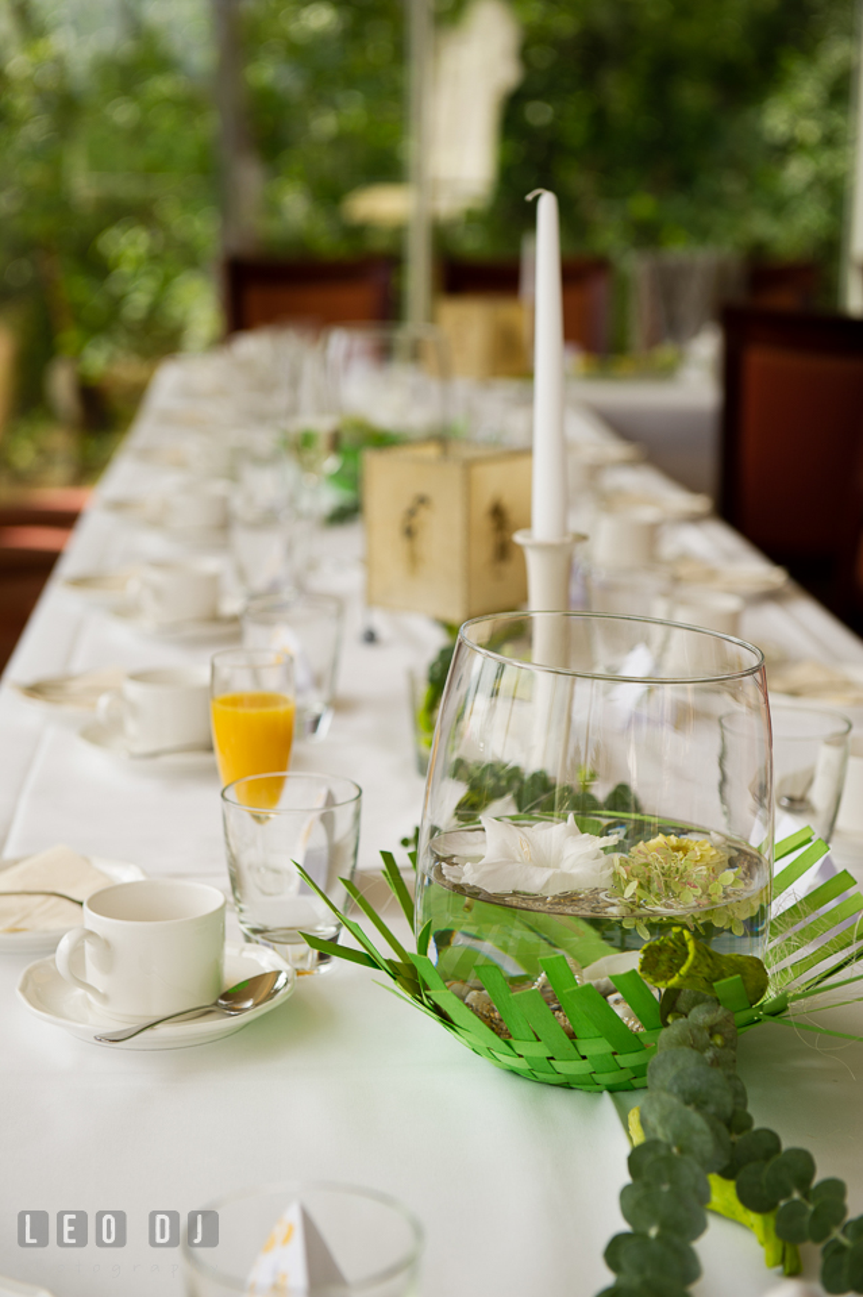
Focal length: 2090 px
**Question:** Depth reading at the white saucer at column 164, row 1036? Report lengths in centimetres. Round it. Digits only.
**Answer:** 111

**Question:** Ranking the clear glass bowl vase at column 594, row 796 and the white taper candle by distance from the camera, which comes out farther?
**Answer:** white taper candle

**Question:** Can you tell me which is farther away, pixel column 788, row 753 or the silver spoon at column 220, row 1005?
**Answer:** pixel column 788, row 753

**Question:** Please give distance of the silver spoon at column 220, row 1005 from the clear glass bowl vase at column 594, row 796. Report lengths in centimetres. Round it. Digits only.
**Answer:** 26

